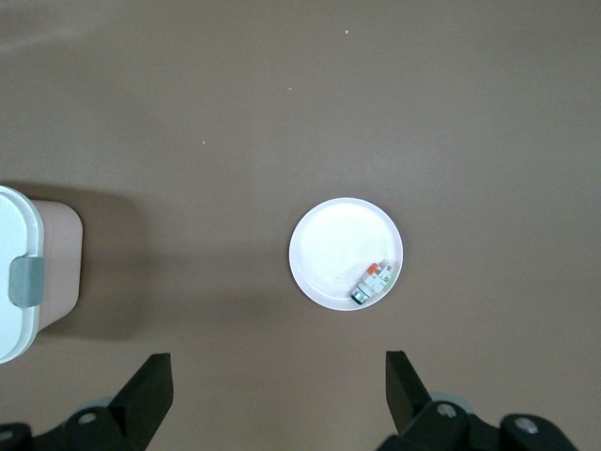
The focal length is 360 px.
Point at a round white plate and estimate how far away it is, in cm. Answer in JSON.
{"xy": [345, 235], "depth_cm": 60.1}
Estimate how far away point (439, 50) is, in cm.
57.9
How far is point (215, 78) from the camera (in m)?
0.59
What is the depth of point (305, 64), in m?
0.59
